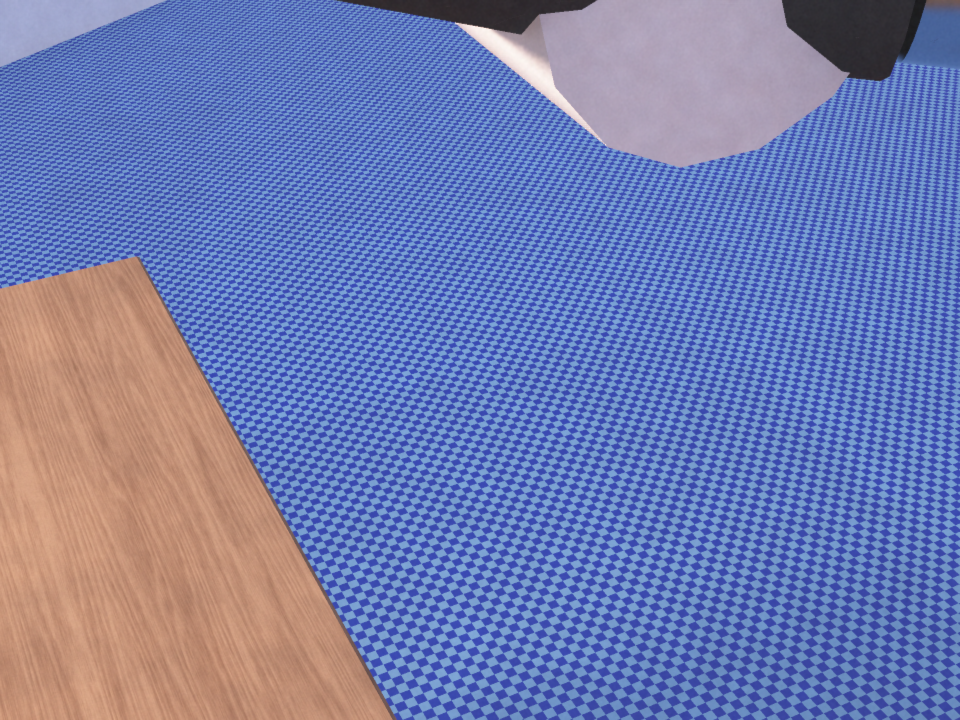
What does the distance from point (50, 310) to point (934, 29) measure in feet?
1.75

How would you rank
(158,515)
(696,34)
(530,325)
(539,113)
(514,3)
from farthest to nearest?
(539,113), (530,325), (158,515), (696,34), (514,3)

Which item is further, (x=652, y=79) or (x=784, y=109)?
(x=784, y=109)

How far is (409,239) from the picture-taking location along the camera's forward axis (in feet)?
8.73

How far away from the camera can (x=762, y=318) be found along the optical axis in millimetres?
2400

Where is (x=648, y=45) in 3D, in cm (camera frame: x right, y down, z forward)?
(3.7, -6.8, 28.2)

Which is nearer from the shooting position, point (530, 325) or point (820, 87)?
point (820, 87)

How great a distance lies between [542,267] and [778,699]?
111.9cm

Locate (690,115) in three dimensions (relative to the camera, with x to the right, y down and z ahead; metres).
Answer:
(0.048, -0.056, 0.296)

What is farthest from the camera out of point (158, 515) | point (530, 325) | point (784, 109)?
point (530, 325)

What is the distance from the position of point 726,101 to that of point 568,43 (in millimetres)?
47

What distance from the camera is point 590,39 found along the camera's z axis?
0.901 feet

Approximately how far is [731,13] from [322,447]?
6.093 feet

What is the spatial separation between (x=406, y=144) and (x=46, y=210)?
818 millimetres

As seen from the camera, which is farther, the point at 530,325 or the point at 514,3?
the point at 530,325

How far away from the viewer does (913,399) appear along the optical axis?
2.19 metres

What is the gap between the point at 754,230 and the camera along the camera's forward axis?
2671 millimetres

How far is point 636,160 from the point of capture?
2944 mm

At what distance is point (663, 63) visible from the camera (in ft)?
0.94

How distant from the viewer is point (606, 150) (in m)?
2.99

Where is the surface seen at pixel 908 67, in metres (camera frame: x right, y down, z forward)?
(1.112, -0.759, 3.365)

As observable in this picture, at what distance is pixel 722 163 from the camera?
292.5 cm

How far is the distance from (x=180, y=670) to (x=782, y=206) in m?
2.43
